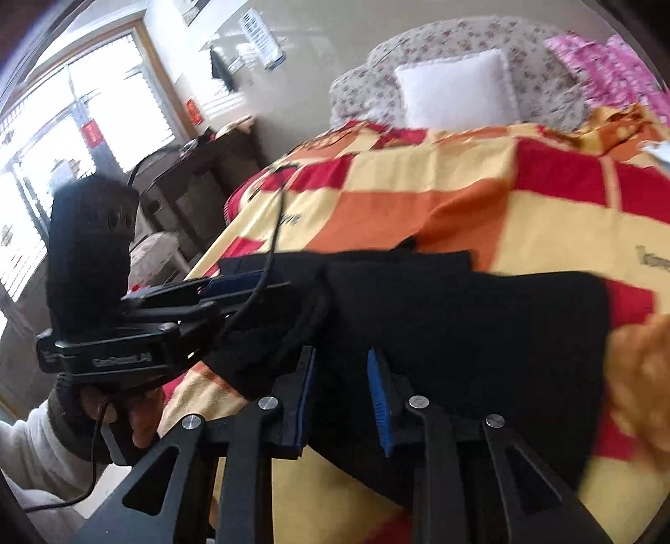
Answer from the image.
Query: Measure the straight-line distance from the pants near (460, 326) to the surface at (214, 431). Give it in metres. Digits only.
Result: 0.116
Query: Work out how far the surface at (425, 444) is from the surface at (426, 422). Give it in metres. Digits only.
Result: 0.009
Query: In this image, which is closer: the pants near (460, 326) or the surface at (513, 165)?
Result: pants near (460, 326)
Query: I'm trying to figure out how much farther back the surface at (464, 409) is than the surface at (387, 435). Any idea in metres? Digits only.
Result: 0.033
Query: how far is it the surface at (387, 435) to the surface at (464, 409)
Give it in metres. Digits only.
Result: 0.055
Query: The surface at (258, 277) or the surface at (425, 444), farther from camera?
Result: surface at (258, 277)
